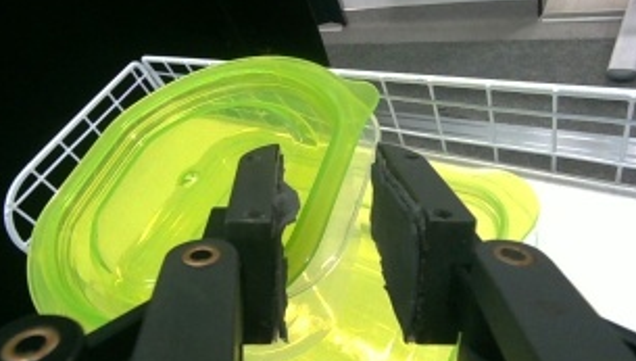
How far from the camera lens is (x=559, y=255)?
0.194 meters

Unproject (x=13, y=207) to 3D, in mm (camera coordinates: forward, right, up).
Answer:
(293, -206, -19)

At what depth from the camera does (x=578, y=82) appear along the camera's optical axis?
1284 millimetres

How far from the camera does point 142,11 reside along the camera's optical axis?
3.581ft

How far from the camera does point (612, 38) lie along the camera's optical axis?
135.2cm

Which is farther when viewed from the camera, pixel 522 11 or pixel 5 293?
pixel 522 11

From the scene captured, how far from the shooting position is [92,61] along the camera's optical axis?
3.287ft

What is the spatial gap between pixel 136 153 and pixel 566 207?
0.184 m

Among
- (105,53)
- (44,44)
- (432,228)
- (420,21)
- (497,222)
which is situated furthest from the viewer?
(420,21)

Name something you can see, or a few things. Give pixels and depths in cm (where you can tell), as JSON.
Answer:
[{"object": "matching green container", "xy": [484, 205], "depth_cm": 16.7}, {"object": "white wire basket", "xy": [516, 111]}, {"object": "translucent green lid", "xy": [192, 188]}]

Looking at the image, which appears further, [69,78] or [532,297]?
[69,78]

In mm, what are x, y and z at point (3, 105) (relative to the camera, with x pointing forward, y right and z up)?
(867, -638, 151)

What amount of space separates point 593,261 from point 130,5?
114.0 centimetres

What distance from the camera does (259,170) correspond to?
0.306ft

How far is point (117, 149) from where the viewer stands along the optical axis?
0.172 meters

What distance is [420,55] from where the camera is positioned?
5.184 ft

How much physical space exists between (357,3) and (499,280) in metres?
1.984

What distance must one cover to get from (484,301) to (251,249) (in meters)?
0.037
